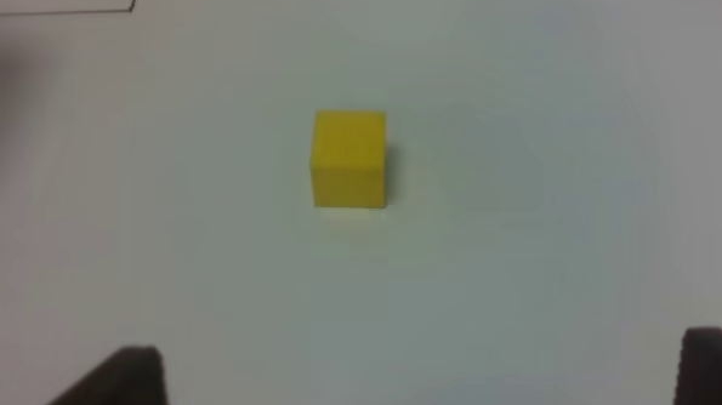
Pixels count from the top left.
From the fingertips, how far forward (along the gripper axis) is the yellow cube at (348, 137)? 27.7 centimeters
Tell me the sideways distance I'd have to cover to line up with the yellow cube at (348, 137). 1.7 centimeters left
